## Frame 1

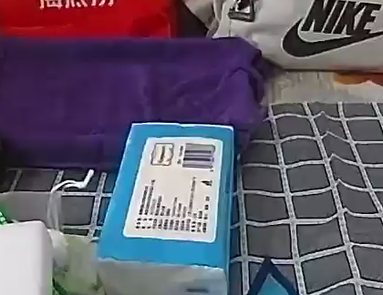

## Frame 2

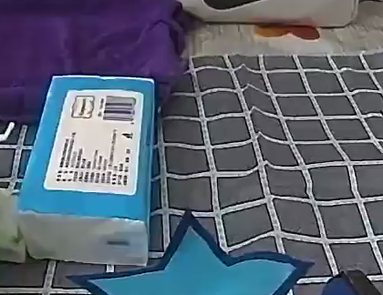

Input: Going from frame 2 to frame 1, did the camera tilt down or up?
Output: up
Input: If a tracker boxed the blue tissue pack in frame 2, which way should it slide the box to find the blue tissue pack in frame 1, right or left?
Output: right
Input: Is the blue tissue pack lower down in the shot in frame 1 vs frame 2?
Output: yes
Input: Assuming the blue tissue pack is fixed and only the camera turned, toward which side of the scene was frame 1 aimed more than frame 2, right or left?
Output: left
